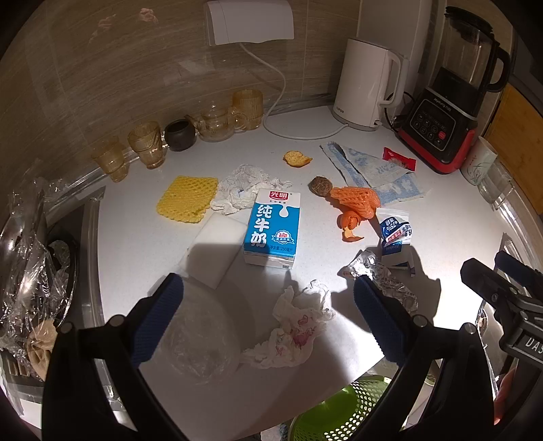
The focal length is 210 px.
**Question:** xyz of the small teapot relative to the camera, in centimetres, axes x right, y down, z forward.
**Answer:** -11.1, -22.2, 41.5

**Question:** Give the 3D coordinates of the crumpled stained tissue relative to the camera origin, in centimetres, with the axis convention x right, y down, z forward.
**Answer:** 2.8, 12.8, 21.7

